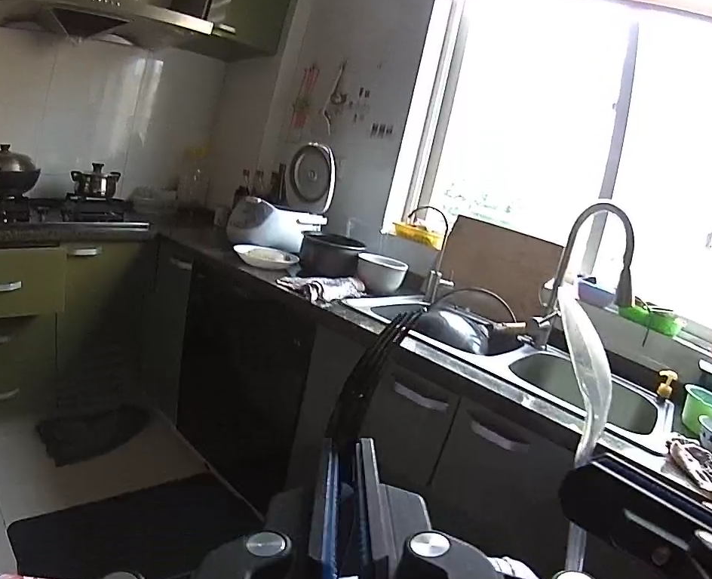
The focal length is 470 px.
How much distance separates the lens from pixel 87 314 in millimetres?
1474

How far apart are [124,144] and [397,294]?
1.483m

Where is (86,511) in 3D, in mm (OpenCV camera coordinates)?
(-855, 678, 1162)

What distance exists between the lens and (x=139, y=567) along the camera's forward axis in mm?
1028

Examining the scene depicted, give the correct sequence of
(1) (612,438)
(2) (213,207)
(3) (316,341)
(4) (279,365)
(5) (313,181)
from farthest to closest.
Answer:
(2) (213,207) → (5) (313,181) → (4) (279,365) → (3) (316,341) → (1) (612,438)

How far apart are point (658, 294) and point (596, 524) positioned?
4.467 feet

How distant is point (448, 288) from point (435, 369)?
1.775ft

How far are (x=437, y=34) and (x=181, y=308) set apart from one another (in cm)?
138.2

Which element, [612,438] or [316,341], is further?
[316,341]

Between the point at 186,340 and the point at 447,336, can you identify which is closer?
the point at 447,336

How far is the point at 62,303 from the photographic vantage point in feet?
4.364

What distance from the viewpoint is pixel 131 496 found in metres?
1.302

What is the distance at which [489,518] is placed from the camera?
2.616ft

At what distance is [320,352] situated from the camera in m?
1.094

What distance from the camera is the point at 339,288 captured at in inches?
47.54

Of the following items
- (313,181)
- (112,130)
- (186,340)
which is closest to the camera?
(186,340)

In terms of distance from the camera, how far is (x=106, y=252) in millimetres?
1469

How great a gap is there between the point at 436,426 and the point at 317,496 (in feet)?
2.749

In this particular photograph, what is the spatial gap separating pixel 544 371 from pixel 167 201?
1.805 m

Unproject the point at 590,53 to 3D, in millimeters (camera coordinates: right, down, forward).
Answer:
(780, -812, 1272)

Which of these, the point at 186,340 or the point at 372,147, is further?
the point at 372,147

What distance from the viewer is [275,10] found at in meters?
1.846

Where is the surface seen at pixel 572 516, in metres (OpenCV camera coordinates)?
(0.064, 0.064, 0.113)
